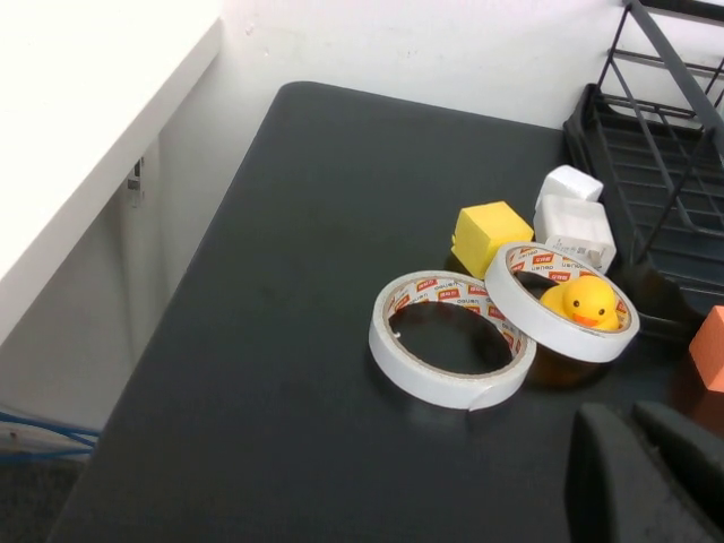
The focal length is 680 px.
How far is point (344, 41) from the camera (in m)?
0.659
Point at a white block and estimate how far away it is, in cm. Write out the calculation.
Location: (569, 225)
Edges: (538, 207), (615, 245)
Span in the image = √((615 − 538)² + (245 − 207)²) = 86 px
True span ≈ 6.2 cm
Depth = focal length × true span ÷ span in the image = 680 × 6.2 ÷ 86 = 49.0 cm
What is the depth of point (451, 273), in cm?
43.6
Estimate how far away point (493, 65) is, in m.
0.654
